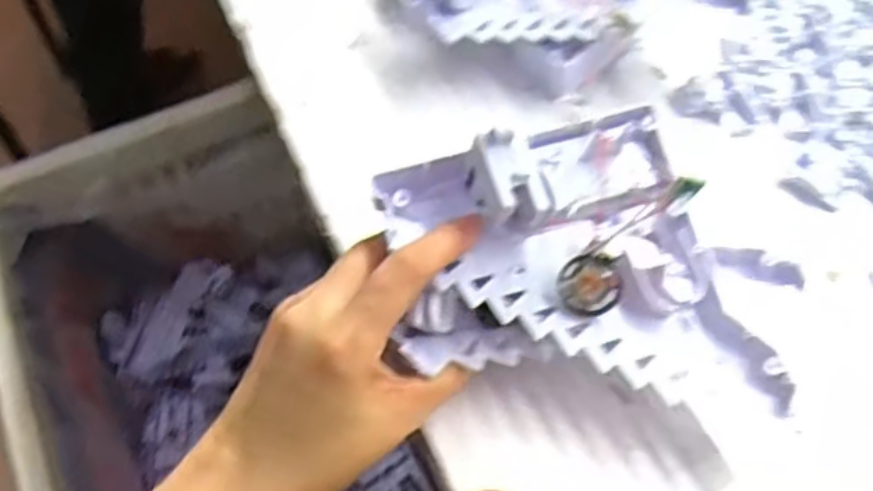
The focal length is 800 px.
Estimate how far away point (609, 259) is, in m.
0.31
